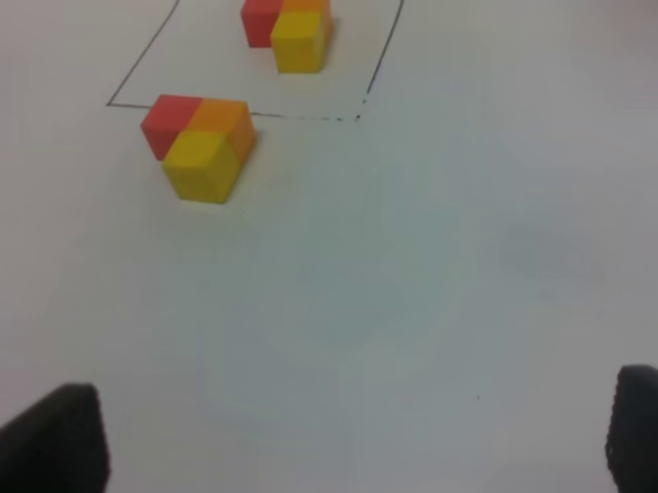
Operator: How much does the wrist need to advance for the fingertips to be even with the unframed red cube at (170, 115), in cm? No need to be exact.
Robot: About 42 centimeters along the axis.
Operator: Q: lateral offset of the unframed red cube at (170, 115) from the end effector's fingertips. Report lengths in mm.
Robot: Probably 121 millimeters left.
